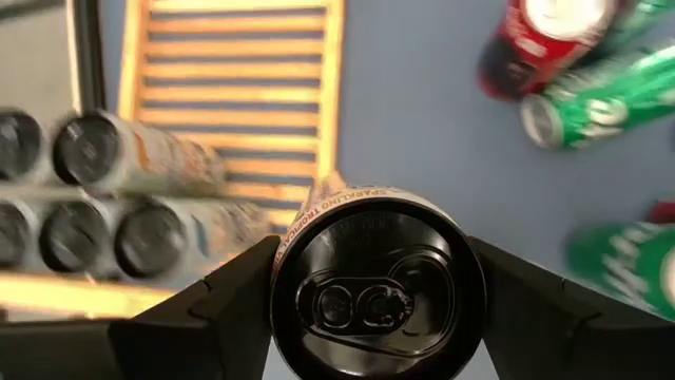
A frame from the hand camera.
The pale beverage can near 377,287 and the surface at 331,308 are 1.3 centimetres apart.
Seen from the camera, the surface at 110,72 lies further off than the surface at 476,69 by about 6.2 centimetres.
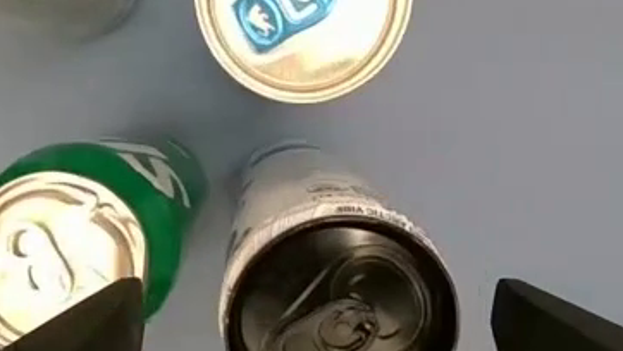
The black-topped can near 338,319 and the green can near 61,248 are 7.6 centimetres apart.
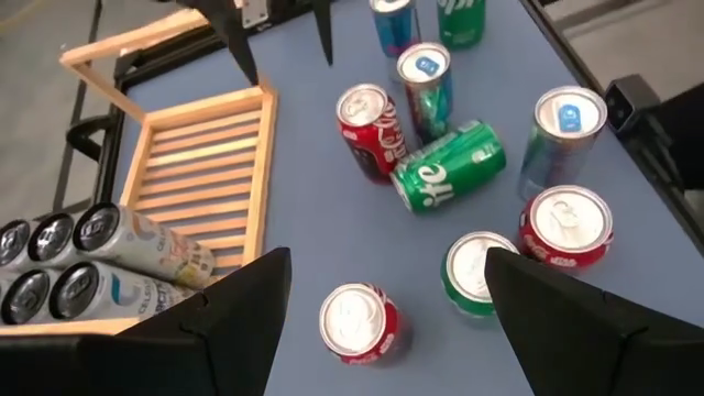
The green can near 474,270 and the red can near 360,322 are 9.8 centimetres apart.
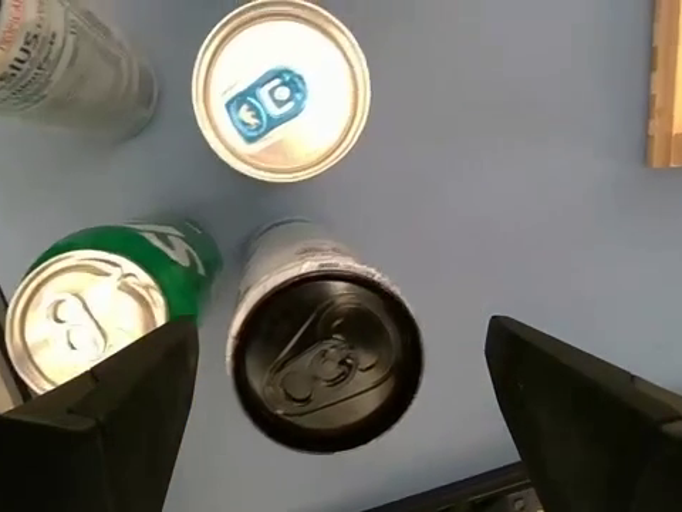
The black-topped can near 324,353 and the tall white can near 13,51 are 11.1 centimetres apart.
